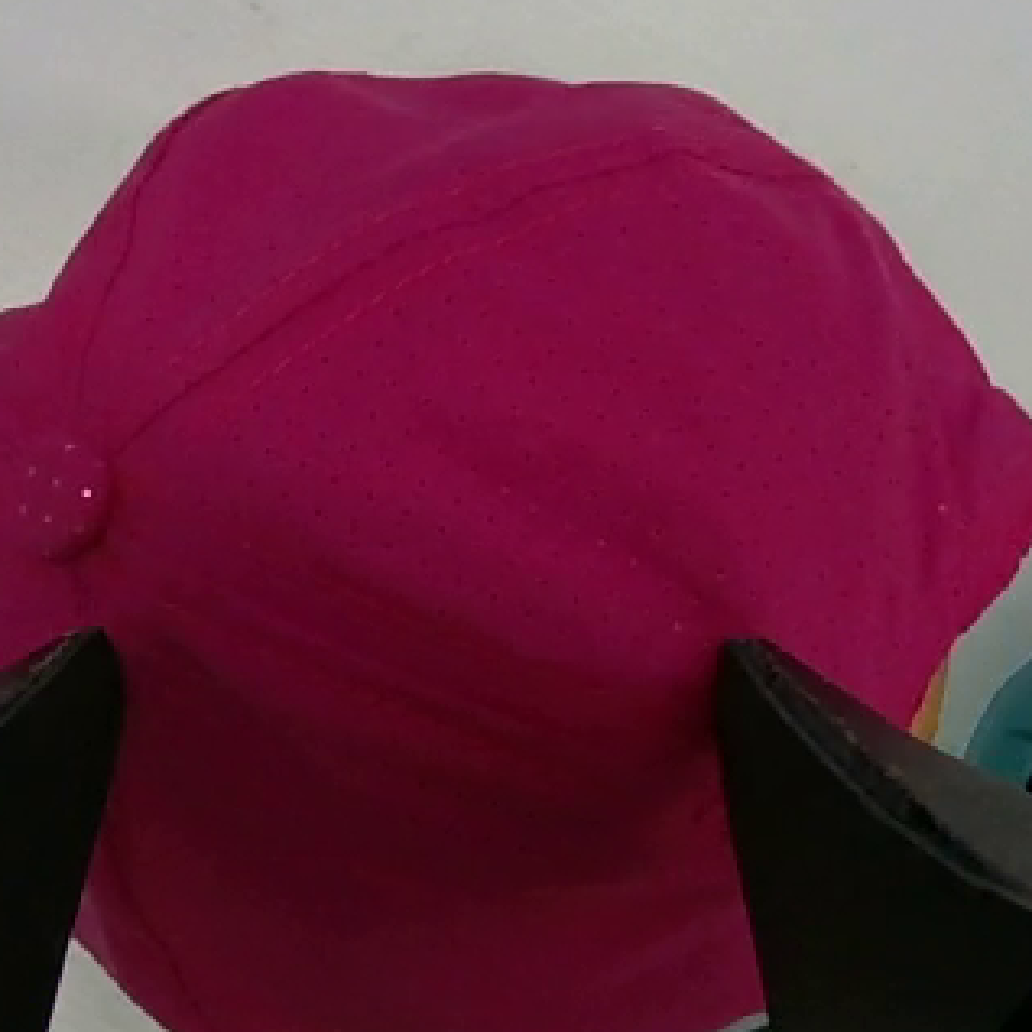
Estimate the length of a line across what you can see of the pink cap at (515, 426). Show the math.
True size ≈ 13.5 cm
Edge pixels: (151, 1010), (716, 104)
Apparent size = sqrt((716 - 151)^2 + (1010 - 104)^2) = 1068 px
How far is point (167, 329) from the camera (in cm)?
14.5
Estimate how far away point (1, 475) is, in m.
0.144
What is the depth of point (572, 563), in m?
0.143
